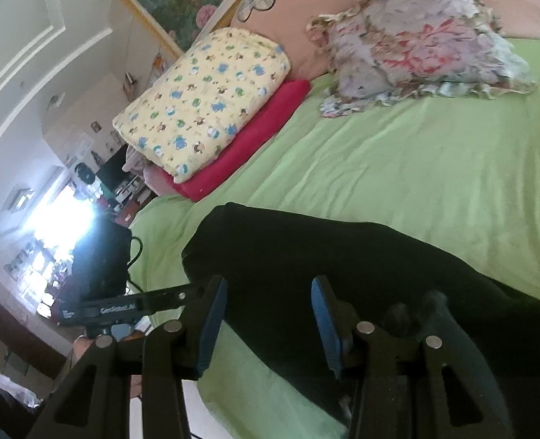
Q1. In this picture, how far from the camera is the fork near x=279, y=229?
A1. Fork not visible.

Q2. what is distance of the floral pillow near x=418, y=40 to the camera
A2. 26.0 cm.

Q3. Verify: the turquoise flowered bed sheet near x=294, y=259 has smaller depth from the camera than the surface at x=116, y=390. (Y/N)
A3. Turquoise flowered bed sheet not found.

